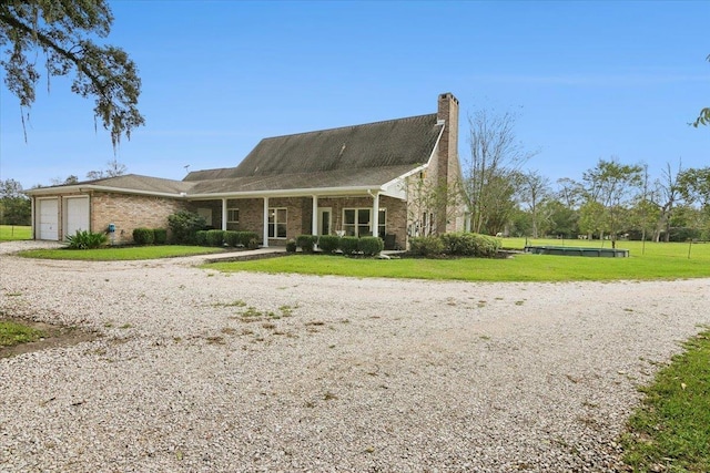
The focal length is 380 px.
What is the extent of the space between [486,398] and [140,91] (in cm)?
1048

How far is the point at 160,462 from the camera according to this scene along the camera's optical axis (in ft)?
7.31

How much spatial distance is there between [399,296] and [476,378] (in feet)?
13.7

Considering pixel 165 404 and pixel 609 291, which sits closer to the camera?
pixel 165 404

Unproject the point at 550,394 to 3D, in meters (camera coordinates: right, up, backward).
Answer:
(1.68, -1.36, -3.28)

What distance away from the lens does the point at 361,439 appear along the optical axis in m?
2.53

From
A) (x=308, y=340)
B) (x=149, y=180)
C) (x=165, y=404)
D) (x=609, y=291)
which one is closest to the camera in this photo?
(x=165, y=404)

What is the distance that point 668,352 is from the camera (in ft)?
14.8

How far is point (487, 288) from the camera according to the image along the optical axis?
9.05m

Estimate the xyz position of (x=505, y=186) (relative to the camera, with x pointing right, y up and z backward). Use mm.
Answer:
(9107, 3025, -23109)

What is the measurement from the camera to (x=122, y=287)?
810 cm

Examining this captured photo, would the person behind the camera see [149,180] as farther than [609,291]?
Yes

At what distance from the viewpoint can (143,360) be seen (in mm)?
3910

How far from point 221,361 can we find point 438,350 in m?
2.39

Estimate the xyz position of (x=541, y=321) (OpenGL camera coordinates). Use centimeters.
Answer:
(288, -132, -589)

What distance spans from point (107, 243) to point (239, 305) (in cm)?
1500

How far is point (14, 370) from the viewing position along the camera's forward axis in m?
3.58

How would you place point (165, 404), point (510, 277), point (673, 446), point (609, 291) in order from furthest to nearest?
point (510, 277)
point (609, 291)
point (165, 404)
point (673, 446)

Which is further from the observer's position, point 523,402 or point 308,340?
point 308,340

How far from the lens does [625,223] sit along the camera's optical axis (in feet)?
87.1

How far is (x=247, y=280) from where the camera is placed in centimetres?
941

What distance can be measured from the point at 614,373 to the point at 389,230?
14530mm

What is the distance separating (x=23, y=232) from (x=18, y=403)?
127ft
